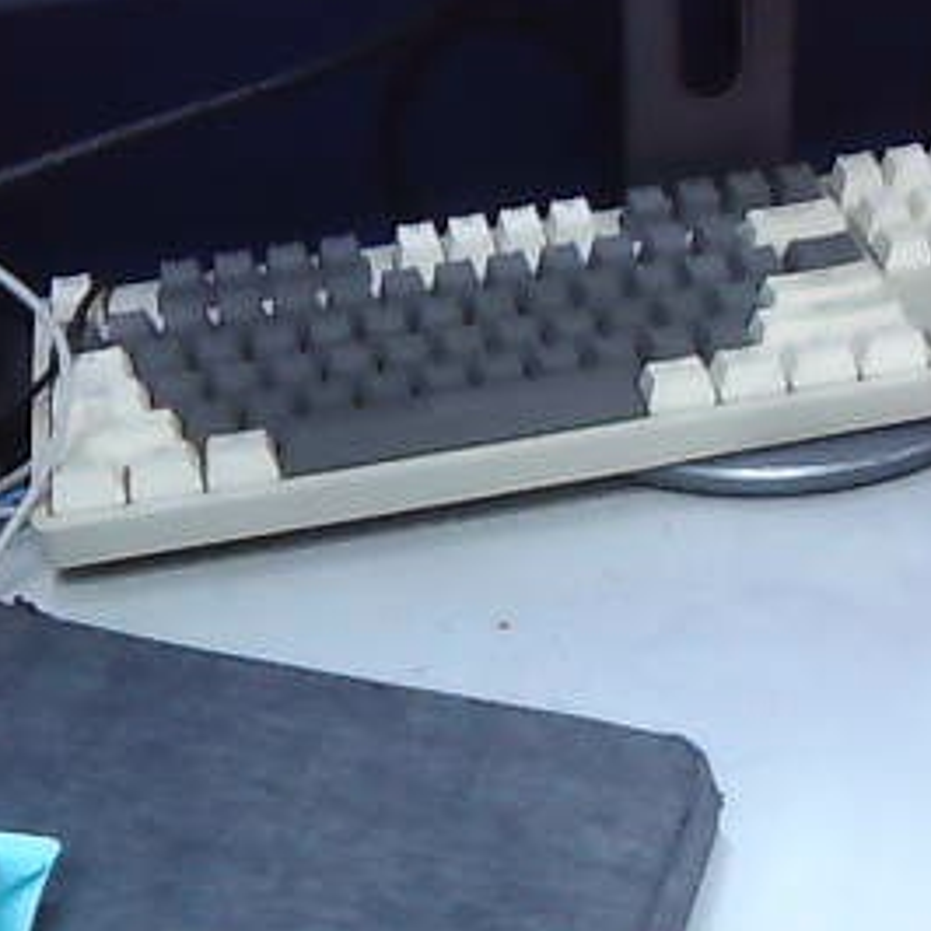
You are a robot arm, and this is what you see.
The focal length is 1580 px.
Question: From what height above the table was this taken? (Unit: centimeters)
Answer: about 27.5 cm

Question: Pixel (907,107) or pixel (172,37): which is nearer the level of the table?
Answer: pixel (907,107)

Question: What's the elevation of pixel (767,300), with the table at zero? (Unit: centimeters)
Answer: about 4.1 cm

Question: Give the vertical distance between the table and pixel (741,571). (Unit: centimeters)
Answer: about 0.0 cm

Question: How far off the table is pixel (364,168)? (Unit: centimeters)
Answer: about 5.9 cm

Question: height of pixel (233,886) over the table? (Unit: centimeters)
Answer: about 2.5 cm

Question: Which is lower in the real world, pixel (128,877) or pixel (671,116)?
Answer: pixel (128,877)

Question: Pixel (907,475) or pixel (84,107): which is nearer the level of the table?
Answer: pixel (907,475)

